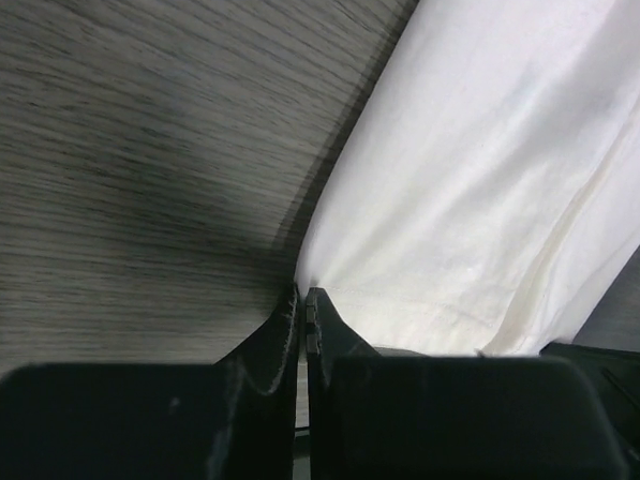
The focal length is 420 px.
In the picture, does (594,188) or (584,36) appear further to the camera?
(594,188)

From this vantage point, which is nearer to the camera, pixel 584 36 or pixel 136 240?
pixel 136 240

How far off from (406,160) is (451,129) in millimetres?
21

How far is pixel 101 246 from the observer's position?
0.109 metres

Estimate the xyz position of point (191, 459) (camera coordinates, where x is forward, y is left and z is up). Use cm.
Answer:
(2.9, 0.9, -1.5)

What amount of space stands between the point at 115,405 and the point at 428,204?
0.142 meters

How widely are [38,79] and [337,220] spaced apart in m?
0.088

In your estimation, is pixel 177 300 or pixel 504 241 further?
pixel 504 241

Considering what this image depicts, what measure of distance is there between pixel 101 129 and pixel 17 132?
0.016 metres

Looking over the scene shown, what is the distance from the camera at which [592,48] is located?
167 mm

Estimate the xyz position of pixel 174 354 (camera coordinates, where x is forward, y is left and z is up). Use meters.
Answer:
(0.138, 0.048, -0.038)

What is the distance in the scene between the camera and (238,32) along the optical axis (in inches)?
3.99

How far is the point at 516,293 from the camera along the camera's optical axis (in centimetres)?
22.1

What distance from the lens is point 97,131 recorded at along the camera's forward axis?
0.315ft

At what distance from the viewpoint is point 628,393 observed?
0.268 meters

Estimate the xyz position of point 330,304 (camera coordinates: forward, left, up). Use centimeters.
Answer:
(12.4, -0.3, -1.9)

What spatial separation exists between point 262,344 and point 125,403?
6.1cm

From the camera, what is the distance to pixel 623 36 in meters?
0.171

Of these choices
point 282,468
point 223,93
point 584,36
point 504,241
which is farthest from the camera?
point 504,241

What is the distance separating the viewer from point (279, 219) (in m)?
0.133

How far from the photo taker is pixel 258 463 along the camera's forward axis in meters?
0.048

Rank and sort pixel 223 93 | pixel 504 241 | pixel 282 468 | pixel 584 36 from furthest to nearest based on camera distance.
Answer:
1. pixel 504 241
2. pixel 584 36
3. pixel 223 93
4. pixel 282 468

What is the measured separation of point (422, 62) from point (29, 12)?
4.02 inches
